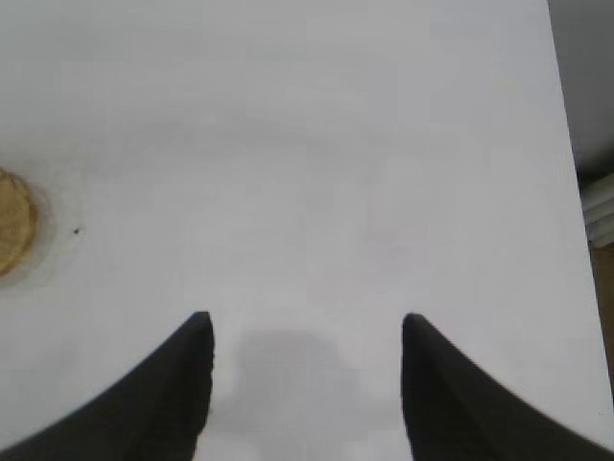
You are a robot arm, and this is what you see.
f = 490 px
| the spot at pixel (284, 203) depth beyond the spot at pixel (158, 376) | 14.3 in. |
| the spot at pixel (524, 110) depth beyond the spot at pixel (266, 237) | 3.2 in. |
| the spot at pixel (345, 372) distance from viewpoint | 16.7 in. |
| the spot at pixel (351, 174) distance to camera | 18.5 in. |
